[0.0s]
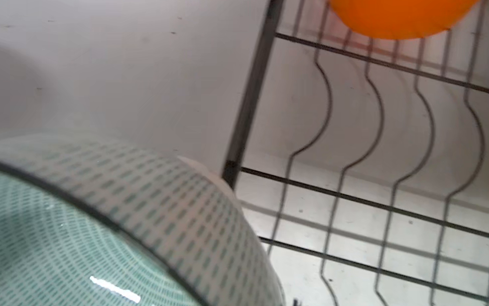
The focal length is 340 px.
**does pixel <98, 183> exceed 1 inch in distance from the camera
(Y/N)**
Y

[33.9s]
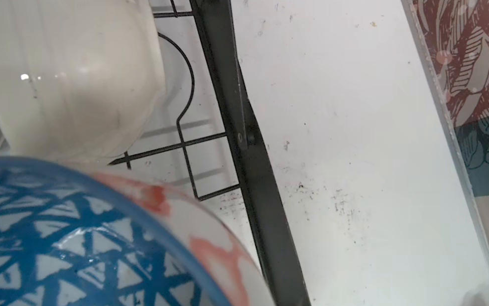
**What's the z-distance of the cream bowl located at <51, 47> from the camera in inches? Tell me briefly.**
The cream bowl located at <51, 47> sits about 5.2 inches away.

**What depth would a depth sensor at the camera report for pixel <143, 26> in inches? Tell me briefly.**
Maybe 5.9 inches.

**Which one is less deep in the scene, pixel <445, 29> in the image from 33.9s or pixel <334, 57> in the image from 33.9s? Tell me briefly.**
Pixel <334, 57> in the image from 33.9s is the nearer one.

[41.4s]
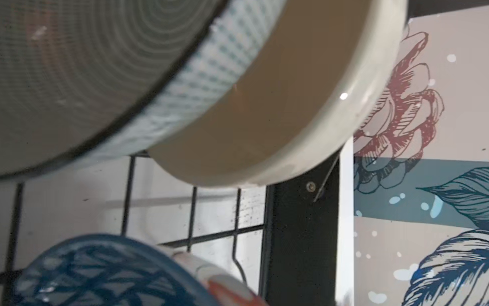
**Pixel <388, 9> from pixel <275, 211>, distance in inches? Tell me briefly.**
It's about 6.2 inches.

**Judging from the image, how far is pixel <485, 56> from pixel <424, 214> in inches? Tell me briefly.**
They're about 8.3 inches apart.

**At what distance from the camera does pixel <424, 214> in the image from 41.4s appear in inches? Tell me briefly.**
That's 17.7 inches.

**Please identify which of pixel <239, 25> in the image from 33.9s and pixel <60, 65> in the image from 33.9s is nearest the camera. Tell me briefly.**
Pixel <60, 65> in the image from 33.9s is closest.

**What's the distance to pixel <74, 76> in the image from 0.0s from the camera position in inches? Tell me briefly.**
It's roughly 10.2 inches from the lens.

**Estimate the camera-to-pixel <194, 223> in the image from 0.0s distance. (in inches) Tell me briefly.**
The camera is 2.7 inches from pixel <194, 223> in the image from 0.0s.

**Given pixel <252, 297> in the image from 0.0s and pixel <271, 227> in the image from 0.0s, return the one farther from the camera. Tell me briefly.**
That would be pixel <271, 227> in the image from 0.0s.

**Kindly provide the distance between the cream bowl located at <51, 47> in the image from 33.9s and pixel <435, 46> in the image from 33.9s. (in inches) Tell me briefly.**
Just about 17.4 inches.

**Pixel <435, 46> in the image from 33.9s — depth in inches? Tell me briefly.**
It's 16.4 inches away.

